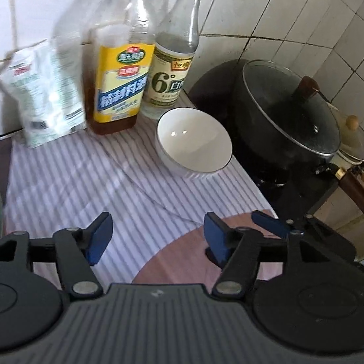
The photo places the spot at pixel (139,15) at a depth of 238 mm.
The white bowl near (194,141) is at a depth of 396 mm.
The camera depth at the small lidded pan near (356,144) is 542 mm.
Measured from the camera, the pinkish-brown plate near (179,263) is 318 mm away.
